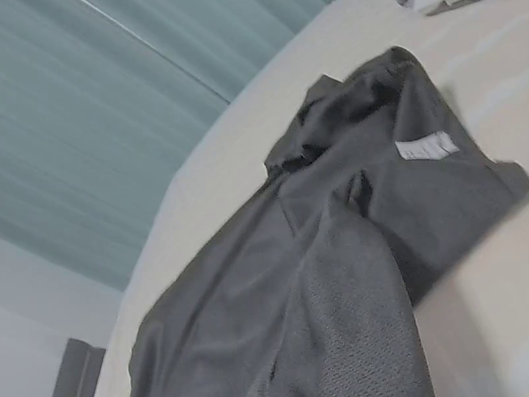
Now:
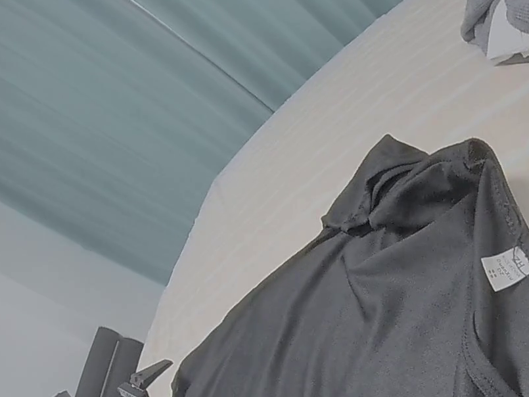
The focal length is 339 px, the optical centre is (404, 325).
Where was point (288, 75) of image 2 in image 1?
[244, 68]
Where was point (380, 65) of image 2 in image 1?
[327, 41]
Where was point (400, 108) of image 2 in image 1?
[339, 69]
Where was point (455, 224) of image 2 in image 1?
[378, 128]
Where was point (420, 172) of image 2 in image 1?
[345, 88]
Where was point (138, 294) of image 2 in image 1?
[103, 304]
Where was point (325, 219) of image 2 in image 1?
[266, 162]
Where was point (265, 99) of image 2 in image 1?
[223, 93]
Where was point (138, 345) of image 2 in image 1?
[102, 351]
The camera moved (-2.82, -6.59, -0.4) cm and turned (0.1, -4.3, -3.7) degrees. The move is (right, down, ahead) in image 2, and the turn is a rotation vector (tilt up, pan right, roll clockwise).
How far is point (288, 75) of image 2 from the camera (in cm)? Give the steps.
Match in image 1: (244, 68)
Lens distortion: too large to triangulate
Depth ≈ 119.8 cm
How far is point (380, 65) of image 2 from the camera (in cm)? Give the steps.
Match in image 1: (327, 41)
Lens distortion: too large to triangulate
Depth ≈ 54.2 cm
